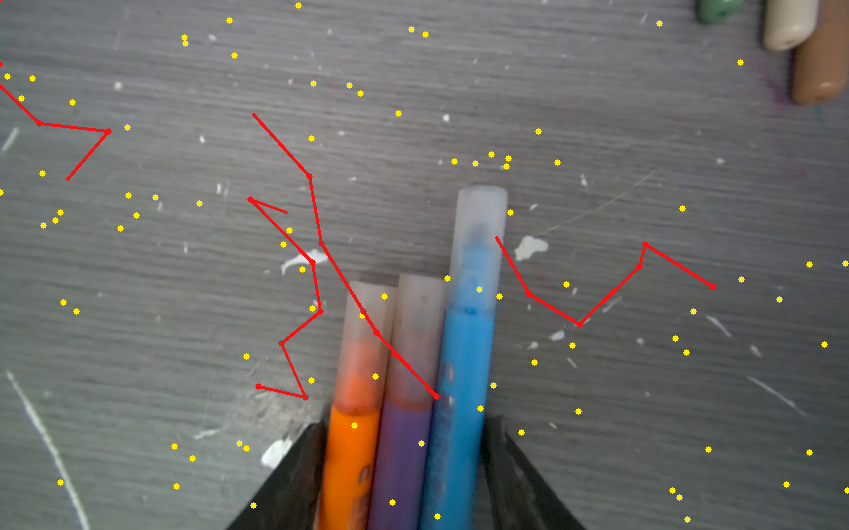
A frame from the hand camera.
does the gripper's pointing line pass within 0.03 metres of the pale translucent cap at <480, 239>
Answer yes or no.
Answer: No
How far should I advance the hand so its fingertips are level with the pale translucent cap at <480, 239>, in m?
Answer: 0.022 metres more.
